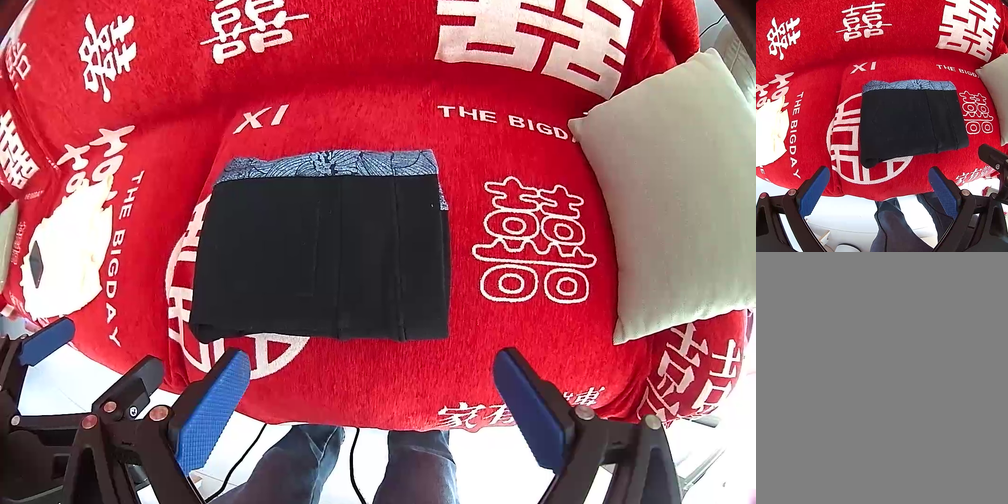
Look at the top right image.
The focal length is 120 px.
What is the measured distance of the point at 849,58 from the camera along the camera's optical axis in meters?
0.40

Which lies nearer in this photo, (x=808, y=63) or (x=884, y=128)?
(x=884, y=128)

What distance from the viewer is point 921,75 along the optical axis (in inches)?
14.74

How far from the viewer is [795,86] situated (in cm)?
39.1

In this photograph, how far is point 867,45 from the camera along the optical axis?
1.145 feet

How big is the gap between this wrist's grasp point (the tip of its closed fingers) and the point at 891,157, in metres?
0.12

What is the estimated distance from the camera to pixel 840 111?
367 millimetres

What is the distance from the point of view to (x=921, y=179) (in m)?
0.30

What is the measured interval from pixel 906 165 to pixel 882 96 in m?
0.18

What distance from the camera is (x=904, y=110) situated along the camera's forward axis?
0.26m

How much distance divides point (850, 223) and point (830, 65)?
102.0 centimetres

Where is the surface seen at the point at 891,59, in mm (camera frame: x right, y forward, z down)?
(37, 407, -254)

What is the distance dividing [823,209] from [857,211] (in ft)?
0.91

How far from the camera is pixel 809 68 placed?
0.41m

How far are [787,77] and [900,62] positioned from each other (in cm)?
51.0

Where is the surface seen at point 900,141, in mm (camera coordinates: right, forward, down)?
(38, 246, 32)

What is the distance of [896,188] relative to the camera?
0.992ft

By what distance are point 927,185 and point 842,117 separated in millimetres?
324

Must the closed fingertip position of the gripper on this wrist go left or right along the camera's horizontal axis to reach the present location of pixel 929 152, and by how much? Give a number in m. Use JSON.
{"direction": "right", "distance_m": 0.107}

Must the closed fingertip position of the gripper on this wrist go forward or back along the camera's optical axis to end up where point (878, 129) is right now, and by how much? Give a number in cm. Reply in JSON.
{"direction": "forward", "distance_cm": 12.5}

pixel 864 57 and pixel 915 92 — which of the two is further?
pixel 864 57

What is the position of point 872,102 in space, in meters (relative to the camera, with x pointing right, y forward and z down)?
(-0.022, 0.267, -0.054)

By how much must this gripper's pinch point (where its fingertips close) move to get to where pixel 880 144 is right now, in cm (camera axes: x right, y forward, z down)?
(0.1, 11.8, -0.3)

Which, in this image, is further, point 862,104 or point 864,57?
point 864,57

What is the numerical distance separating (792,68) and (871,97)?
420 millimetres
